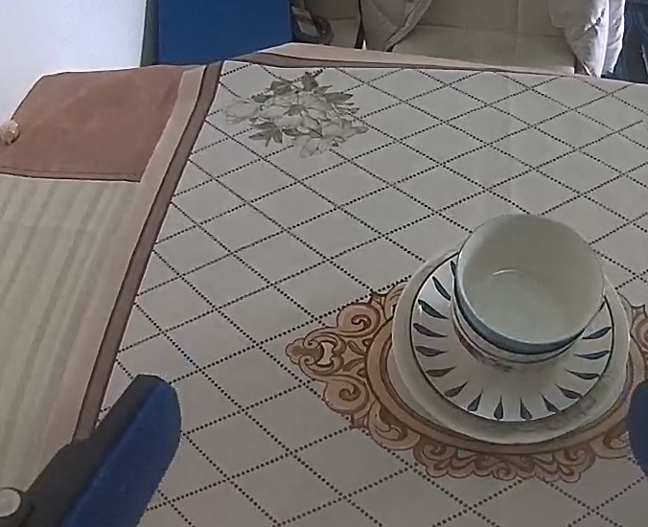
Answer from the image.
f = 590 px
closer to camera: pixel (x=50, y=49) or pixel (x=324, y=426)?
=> Pretty sure it's pixel (x=324, y=426).
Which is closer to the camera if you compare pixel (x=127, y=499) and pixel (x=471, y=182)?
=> pixel (x=127, y=499)
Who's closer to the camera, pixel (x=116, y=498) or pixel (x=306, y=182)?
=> Pixel (x=116, y=498) is the nearer one.
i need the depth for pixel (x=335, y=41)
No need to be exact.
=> It's about 1274 millimeters away.
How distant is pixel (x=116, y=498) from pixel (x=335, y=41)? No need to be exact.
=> approx 1298 millimeters
